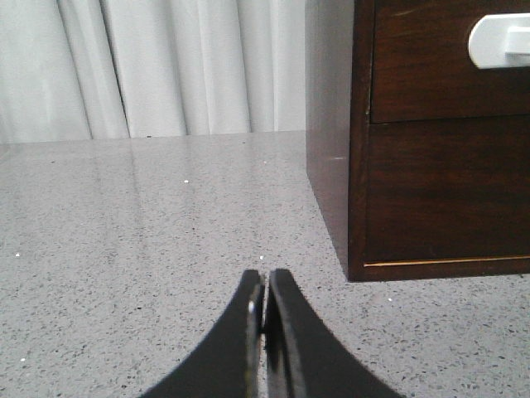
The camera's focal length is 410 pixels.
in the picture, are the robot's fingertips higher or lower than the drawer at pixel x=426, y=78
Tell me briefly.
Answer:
In the picture, the robot's fingertips appear lower than the drawer at pixel x=426, y=78.
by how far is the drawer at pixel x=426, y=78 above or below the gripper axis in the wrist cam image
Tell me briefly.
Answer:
Approximately 43 millimeters up.
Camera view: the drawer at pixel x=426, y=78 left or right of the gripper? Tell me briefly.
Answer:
I'm going with right.
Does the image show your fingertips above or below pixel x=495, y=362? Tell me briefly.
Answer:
The fingertips appear above pixel x=495, y=362 in the image.
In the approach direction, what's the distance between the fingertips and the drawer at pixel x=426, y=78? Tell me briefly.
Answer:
Still 160 millimeters.
